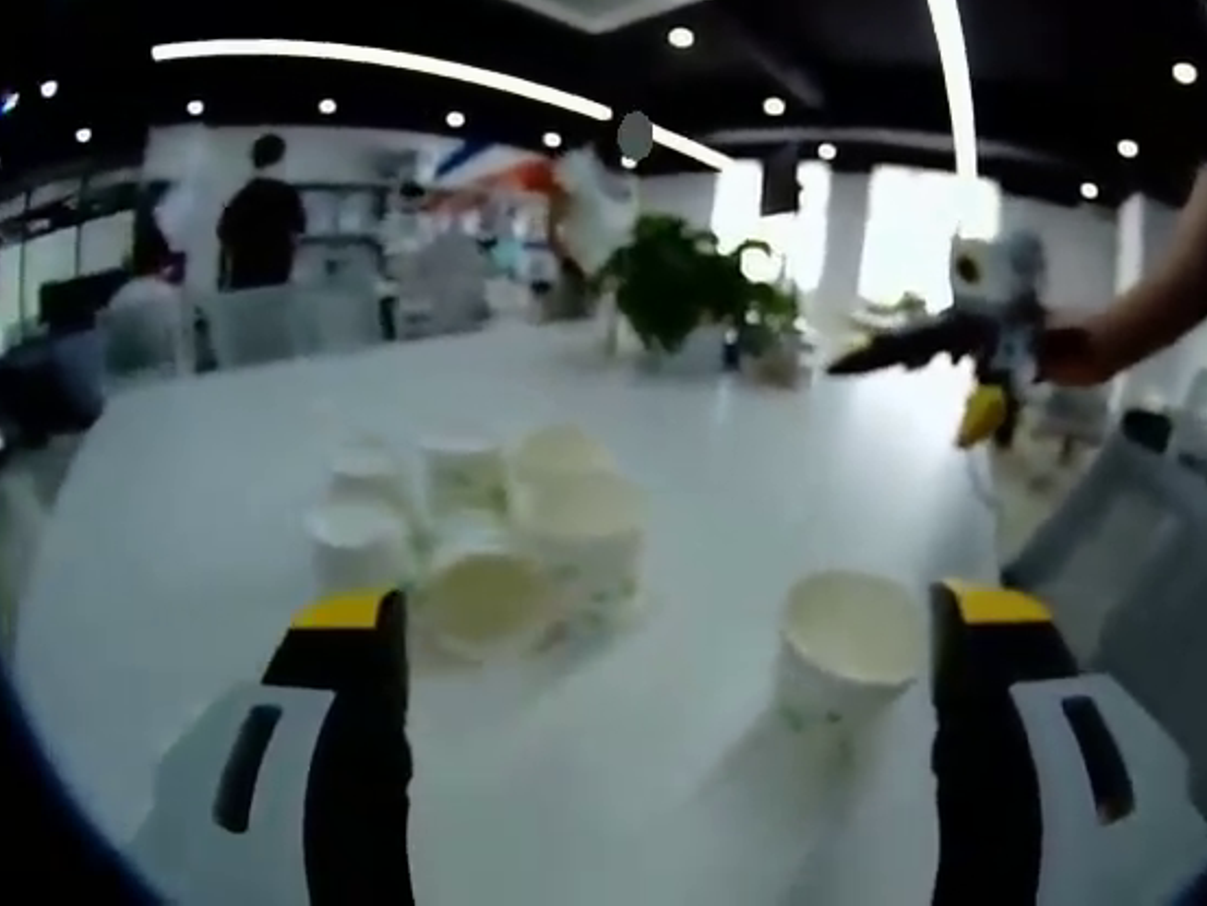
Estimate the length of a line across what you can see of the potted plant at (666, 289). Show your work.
Actual size ≈ 30.3 cm
Edge pixels: (600, 270), (747, 313)
Apparent size = √((747 − 600)² + (313 − 270)²) = 153 px
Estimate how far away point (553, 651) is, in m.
0.238
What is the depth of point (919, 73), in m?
2.670
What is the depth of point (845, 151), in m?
4.611
